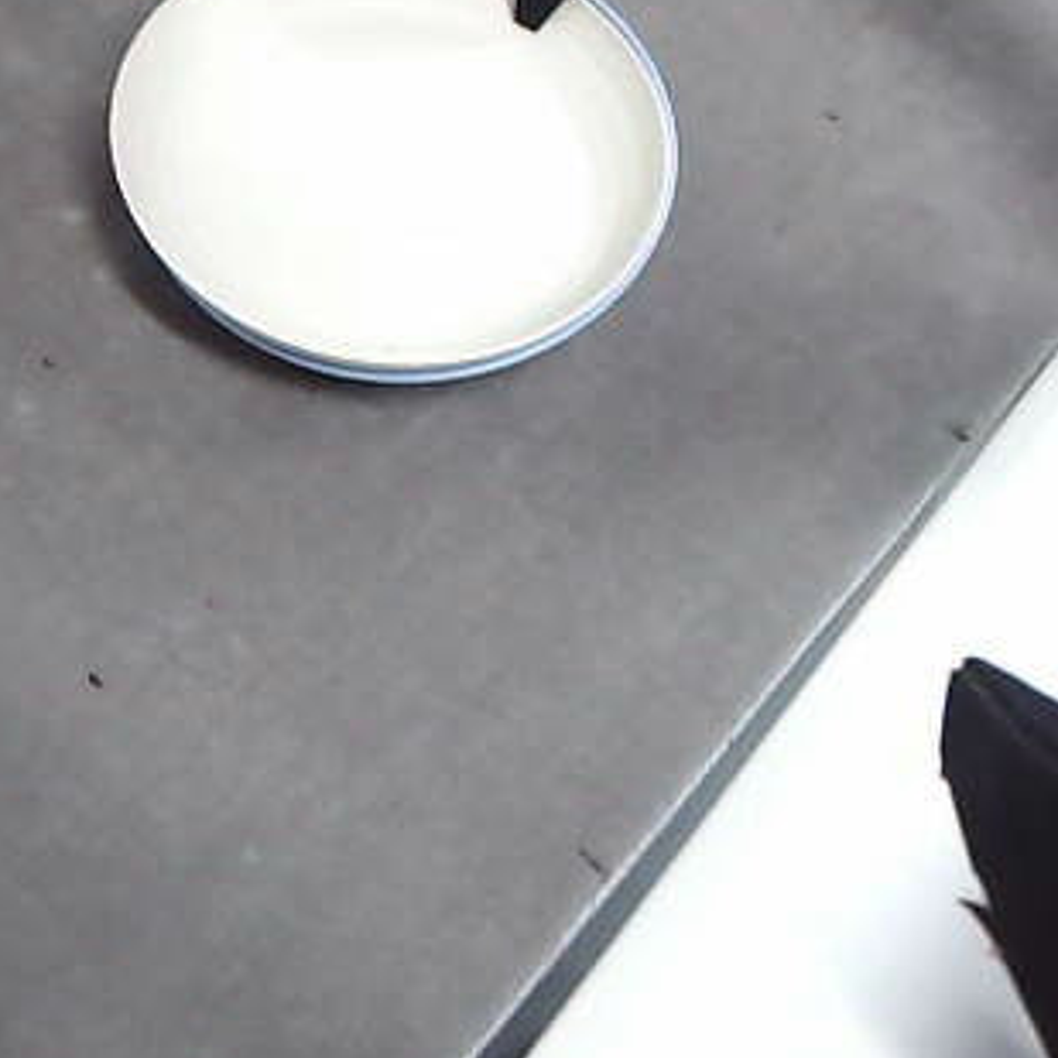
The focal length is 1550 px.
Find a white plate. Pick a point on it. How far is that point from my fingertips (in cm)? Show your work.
Where the fingertips would meet: at (387, 710), depth ≈ 12.3 cm
White plate: at (398, 183), depth ≈ 59.9 cm
Forward = object depth − fingertip depth = 59.9 − 12.3 = 47.6 cm
Right of the fingertips ≈ 0.8 cm
Down from the fingertips ≈ -8.9 cm
Distance = √(forward² + right² + down²) = √(47.6² + 0.8² + (-8.9)²) = 48.4 cm
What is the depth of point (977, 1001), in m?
0.447
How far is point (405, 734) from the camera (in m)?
0.479
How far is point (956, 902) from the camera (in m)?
0.464
